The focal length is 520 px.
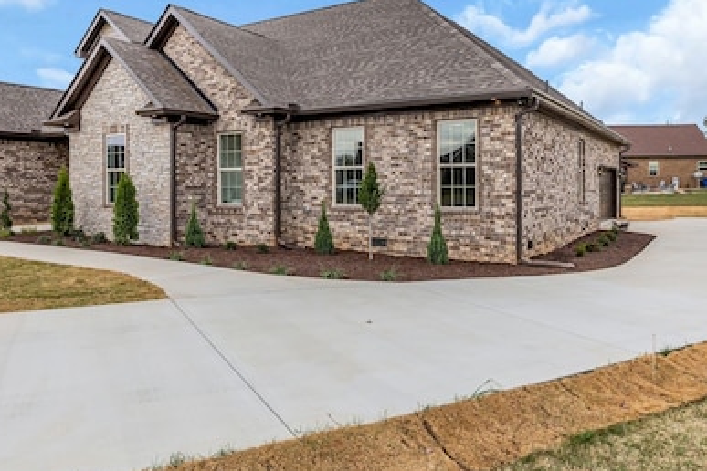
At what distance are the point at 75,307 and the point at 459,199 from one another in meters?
7.62

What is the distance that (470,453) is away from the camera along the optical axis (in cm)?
356

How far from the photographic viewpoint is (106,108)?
14422mm

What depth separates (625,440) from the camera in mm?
3776

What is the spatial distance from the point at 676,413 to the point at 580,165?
494 inches

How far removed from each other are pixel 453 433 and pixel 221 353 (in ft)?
8.65

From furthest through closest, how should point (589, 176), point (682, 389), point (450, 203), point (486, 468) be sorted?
point (589, 176) → point (450, 203) → point (682, 389) → point (486, 468)

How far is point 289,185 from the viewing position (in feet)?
44.2

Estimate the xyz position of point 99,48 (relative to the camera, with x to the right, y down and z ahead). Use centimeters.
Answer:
(-707, -527, 1399)

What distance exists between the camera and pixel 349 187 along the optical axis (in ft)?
41.6

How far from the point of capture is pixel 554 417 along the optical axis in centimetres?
409

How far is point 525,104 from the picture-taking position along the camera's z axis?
1051 cm

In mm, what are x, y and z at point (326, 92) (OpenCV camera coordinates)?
(-700, -3769, 13099)

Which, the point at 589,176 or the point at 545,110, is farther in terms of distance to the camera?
the point at 589,176

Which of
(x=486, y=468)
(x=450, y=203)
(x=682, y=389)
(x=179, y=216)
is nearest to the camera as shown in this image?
(x=486, y=468)

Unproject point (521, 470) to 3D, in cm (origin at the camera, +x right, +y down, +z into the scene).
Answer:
(106, 145, 339)

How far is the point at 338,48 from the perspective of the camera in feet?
48.2

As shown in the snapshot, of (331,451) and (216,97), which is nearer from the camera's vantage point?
(331,451)

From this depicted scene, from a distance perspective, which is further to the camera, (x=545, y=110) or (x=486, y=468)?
(x=545, y=110)

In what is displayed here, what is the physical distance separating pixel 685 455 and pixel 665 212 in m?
25.8

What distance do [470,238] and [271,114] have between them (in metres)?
5.81

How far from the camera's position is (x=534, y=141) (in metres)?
11.4

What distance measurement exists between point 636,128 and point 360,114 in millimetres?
53015
